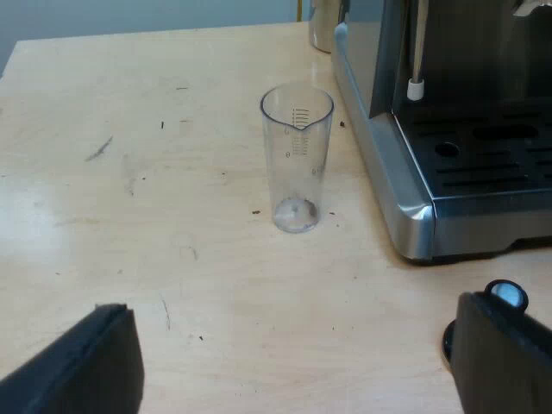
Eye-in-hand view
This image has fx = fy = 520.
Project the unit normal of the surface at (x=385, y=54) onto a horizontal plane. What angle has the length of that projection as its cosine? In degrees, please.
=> 5
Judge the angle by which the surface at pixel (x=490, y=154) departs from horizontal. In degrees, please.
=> 1
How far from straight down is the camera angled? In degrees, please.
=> 45
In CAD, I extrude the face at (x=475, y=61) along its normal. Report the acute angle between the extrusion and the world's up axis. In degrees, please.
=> 90
